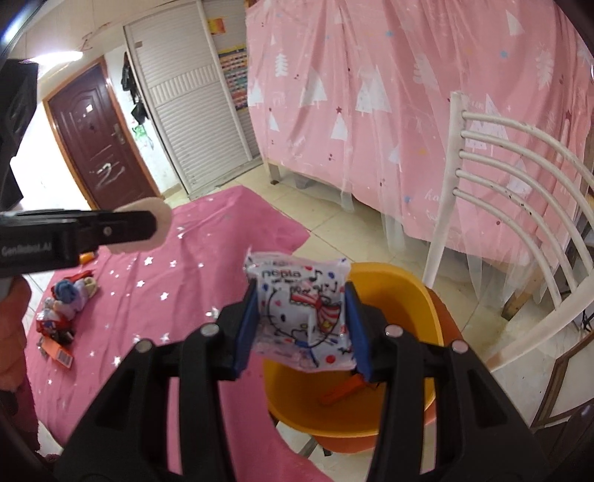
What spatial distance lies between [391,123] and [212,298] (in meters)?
0.916

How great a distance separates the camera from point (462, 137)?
0.923 feet

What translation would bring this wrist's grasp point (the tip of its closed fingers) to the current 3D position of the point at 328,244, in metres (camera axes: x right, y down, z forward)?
(0.148, 0.024, 1.131)

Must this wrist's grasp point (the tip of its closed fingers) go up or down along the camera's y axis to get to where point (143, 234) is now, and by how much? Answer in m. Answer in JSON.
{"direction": "up", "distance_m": 0.036}

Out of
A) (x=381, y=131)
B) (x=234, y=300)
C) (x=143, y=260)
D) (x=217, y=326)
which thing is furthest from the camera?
(x=381, y=131)

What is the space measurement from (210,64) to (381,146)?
1.818 metres

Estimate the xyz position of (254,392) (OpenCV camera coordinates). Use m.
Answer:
(-0.034, 0.115, 0.134)

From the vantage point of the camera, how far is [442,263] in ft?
3.008

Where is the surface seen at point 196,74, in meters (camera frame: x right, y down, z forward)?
(-0.955, -1.449, 1.546)

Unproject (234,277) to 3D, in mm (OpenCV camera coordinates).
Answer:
(-60, 40, 197)

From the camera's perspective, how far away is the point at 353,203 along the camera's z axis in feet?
4.109

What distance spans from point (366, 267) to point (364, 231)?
3.282 ft

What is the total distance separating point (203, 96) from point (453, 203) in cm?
217.1

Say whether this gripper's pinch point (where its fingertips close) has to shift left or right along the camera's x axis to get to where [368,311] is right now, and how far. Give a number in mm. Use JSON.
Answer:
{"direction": "right", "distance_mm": 27}

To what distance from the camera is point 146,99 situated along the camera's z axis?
1391 millimetres

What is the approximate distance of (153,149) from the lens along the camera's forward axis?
2.084 meters

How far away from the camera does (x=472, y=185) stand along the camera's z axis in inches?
24.93

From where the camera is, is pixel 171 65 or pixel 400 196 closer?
pixel 400 196

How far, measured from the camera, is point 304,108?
3.804 feet

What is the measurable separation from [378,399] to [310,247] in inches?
39.05

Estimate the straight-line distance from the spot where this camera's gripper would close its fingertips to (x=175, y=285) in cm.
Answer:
14.7

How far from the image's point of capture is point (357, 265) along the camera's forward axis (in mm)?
312

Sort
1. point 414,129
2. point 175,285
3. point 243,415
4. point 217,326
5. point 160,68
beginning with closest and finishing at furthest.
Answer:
point 217,326, point 243,415, point 175,285, point 414,129, point 160,68

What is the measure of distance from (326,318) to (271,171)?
1889mm

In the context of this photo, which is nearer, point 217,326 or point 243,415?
point 217,326

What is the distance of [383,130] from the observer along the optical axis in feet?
2.779

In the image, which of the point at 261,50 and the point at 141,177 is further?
the point at 141,177
